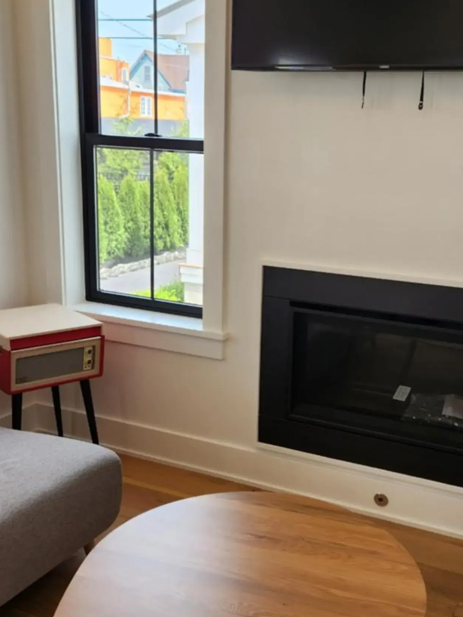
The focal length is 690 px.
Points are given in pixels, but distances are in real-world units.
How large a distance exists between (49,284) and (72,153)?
591 mm

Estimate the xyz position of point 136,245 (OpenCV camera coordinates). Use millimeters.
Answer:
(-420, -280, 3145)

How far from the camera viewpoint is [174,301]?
3.10 meters

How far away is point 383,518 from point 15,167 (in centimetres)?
215

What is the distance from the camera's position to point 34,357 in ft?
8.67

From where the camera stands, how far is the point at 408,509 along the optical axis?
2559 millimetres

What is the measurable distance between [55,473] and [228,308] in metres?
0.97

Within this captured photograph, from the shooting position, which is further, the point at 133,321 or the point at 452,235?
the point at 133,321

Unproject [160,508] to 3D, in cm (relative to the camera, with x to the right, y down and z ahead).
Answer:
(-19, 55, 191)

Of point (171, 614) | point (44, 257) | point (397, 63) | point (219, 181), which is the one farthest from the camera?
point (44, 257)

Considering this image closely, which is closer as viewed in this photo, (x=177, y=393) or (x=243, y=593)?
(x=243, y=593)

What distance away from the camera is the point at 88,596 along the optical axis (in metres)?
1.56

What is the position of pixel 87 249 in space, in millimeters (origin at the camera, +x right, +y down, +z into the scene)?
(-659, -273, 3270)

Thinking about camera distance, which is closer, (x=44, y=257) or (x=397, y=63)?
(x=397, y=63)

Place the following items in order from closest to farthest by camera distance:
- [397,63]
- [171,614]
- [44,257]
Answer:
[171,614], [397,63], [44,257]

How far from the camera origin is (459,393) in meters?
2.48

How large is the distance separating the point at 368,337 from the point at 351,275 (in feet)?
0.84

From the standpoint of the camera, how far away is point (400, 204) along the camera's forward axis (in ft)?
7.85

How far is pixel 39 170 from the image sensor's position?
3.11m

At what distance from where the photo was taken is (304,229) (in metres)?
2.59

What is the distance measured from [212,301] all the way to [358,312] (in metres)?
0.61

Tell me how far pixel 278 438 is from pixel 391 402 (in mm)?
492

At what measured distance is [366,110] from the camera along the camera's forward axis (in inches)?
94.2
